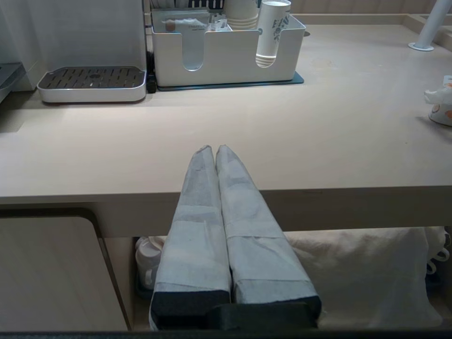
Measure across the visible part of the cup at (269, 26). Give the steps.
Real size ≈ 4.7 cm
Edges: (257, 25), (283, 29)
Size in pixels = √((283 − 257)² + (29 − 25)²) = 26 px
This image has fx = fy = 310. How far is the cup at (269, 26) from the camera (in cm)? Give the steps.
Depth = focal length × real size ÷ size in pixels = 310 × 4.7 ÷ 26 = 56.0 cm
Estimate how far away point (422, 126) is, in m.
0.505
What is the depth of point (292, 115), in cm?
52.7
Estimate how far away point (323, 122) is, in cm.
51.3
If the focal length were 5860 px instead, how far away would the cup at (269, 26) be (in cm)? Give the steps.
Depth = focal length × real size ÷ size in pixels = 5860 × 4.7 ÷ 26 = 1059.3 cm
